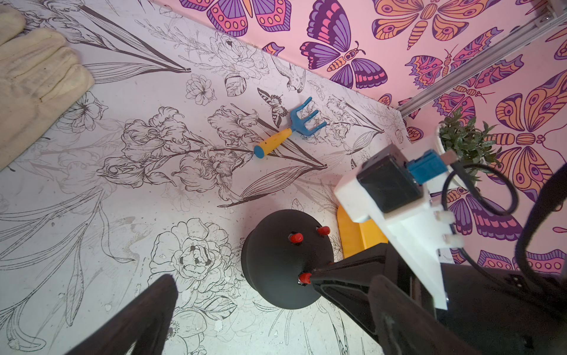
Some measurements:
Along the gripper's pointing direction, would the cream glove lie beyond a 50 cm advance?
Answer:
nope
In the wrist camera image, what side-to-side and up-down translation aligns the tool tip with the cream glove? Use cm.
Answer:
29.0 to the left / 7.7 up
